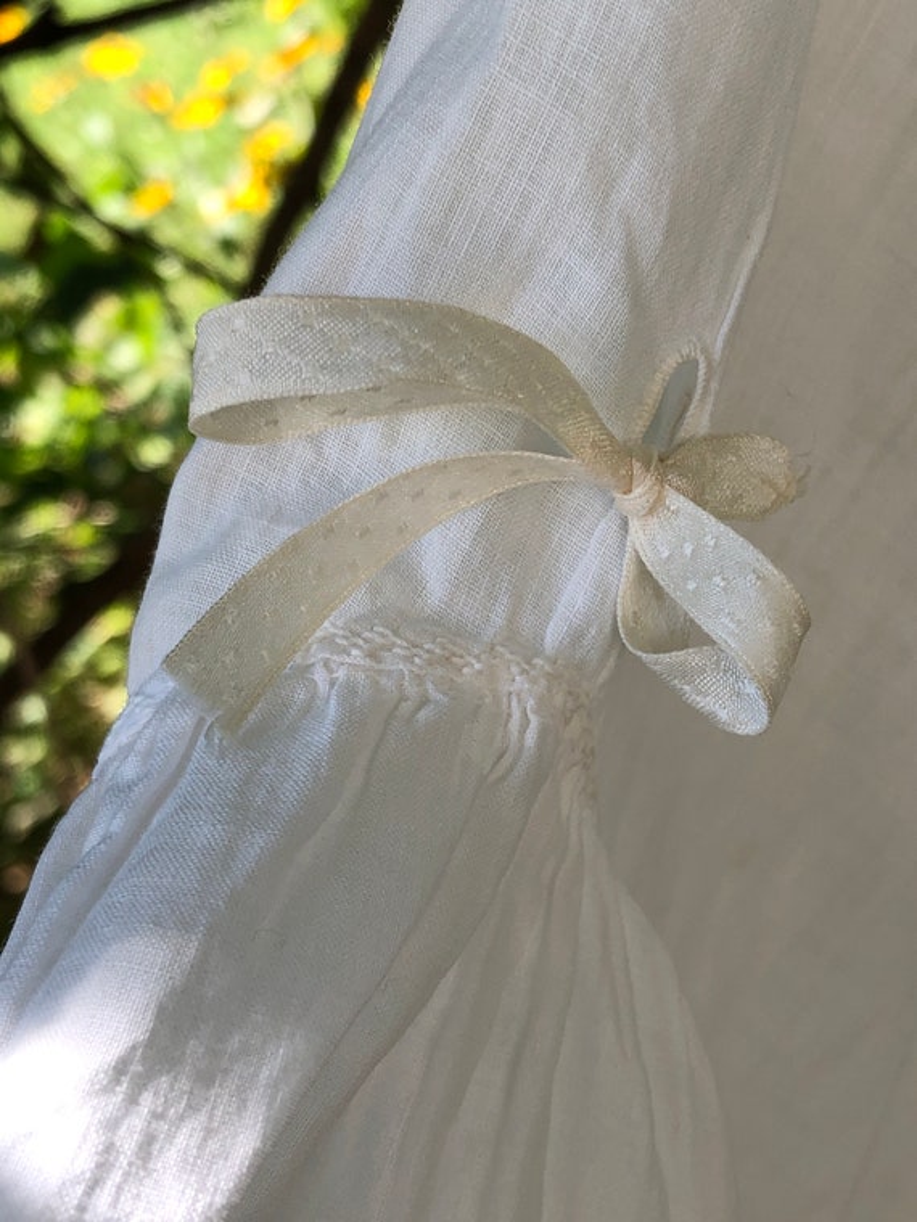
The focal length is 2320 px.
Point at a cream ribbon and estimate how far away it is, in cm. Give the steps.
Location: (364, 533)
Endpoints: (195, 417), (798, 595)
Apparent size = √((798 - 195)² + (595 - 417)²) = 629 px
Physical size ≈ 10.1 cm
Depth = focal length × physical size / apparent size = 2320 × 10.1 / 629 = 37.3 cm
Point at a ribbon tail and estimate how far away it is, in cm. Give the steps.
Location: (332, 571)
Endpoints: (180, 680), (554, 455)
Apparent size = √((554 - 180)² + (680 - 455)²) = 436 px
Physical size ≈ 7.0 cm
Depth = focal length × physical size / apparent size = 2320 × 7.0 / 436 = 37.2 cm
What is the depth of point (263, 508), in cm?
39.1
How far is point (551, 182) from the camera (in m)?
0.380
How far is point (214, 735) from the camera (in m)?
0.375
